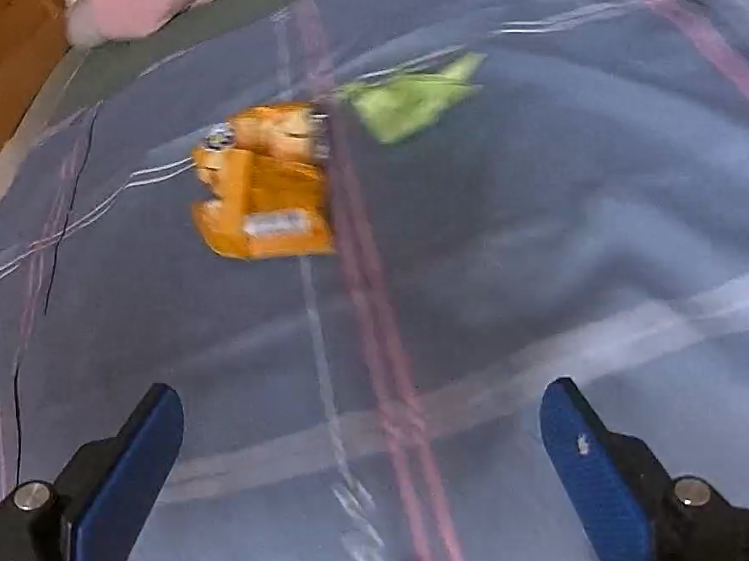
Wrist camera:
The real width of the bag at 264,196 is roughly 0.083 m.
The breadth of the wrapper at 416,99 is about 0.048 m.
